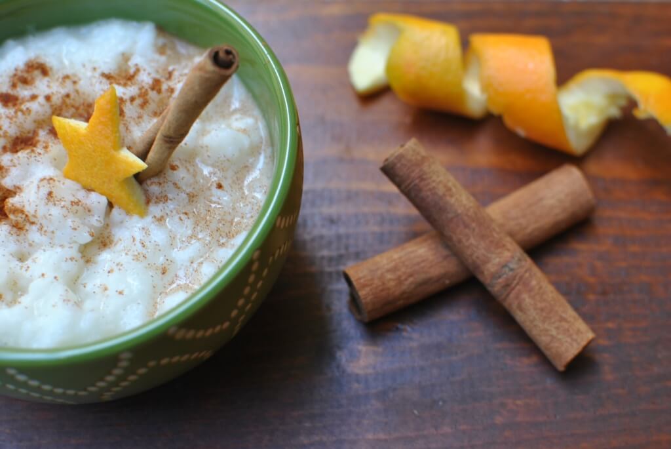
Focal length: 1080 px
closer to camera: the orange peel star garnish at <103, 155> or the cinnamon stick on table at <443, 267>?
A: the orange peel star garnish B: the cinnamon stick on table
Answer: A
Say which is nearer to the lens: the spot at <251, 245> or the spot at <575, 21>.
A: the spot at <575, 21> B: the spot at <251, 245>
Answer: B
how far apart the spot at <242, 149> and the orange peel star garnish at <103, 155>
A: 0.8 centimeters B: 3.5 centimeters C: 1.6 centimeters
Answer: B
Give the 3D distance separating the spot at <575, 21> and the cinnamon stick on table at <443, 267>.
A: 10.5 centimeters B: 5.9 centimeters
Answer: A
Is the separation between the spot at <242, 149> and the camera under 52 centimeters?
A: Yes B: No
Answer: A
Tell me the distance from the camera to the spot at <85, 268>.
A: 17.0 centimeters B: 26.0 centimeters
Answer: B
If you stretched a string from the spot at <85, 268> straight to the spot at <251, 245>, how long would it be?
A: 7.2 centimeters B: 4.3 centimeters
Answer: B
